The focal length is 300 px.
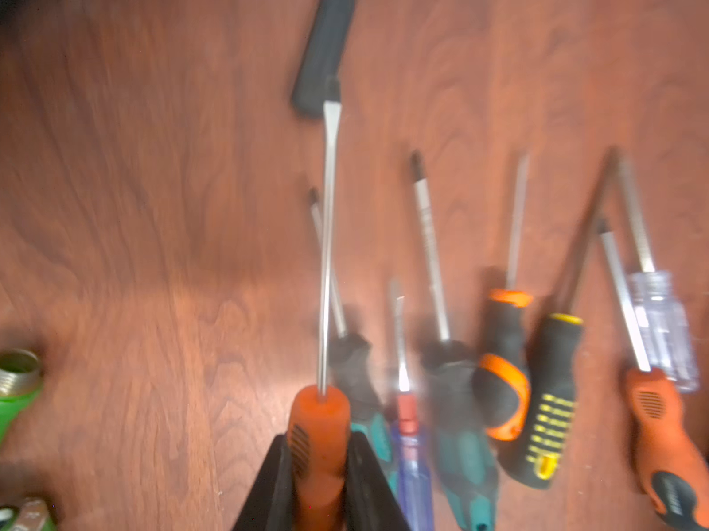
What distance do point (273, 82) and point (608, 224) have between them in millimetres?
215

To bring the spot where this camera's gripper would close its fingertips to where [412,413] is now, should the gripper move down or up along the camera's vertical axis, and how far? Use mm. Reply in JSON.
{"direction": "down", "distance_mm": 37}

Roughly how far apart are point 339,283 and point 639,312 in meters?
0.191

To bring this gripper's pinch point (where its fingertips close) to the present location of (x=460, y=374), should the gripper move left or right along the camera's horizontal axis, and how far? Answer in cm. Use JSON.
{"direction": "right", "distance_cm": 6.6}

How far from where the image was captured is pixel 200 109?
14.9 cm

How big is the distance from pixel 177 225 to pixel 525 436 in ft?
0.752

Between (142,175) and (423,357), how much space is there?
18.6 centimetres

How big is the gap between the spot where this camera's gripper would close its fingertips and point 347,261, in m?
0.096

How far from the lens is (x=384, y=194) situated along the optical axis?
0.174m

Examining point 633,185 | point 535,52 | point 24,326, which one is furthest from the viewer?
point 633,185

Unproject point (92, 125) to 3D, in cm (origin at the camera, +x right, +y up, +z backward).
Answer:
(-13.4, 6.7, -13.9)

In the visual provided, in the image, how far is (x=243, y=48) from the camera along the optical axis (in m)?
0.149

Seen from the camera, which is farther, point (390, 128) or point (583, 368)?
point (583, 368)

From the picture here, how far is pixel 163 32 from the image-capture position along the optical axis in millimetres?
141

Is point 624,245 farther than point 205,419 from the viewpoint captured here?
Yes

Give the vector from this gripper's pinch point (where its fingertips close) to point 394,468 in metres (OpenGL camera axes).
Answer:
(0.033, -0.061, -0.083)

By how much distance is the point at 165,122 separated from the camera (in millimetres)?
146

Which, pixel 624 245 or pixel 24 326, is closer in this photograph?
pixel 24 326

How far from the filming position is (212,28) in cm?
14.5

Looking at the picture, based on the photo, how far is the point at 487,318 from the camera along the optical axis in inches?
7.68

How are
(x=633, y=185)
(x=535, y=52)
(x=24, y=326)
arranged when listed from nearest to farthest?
(x=24, y=326), (x=535, y=52), (x=633, y=185)

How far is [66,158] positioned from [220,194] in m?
0.078

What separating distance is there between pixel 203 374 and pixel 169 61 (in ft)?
0.522

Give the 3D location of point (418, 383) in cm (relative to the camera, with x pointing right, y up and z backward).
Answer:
(3.9, -7.0, -19.2)

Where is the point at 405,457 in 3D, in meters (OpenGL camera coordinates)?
(0.029, -0.106, -0.178)

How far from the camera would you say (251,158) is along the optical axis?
6.16 inches

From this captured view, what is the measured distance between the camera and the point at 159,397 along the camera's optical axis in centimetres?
16.1
